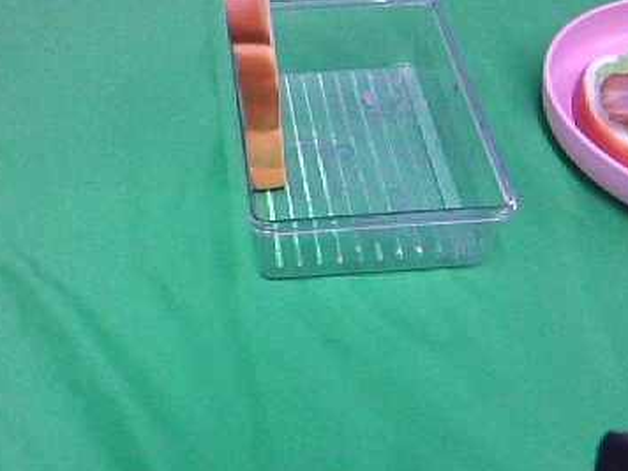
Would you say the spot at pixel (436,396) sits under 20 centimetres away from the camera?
no
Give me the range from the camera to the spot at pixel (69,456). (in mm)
383 millimetres
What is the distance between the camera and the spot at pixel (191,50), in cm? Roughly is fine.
59 centimetres
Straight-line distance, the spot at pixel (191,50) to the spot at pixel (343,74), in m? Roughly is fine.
0.10 metres
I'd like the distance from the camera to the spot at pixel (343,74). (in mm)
576 millimetres
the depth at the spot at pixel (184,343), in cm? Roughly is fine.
43 centimetres
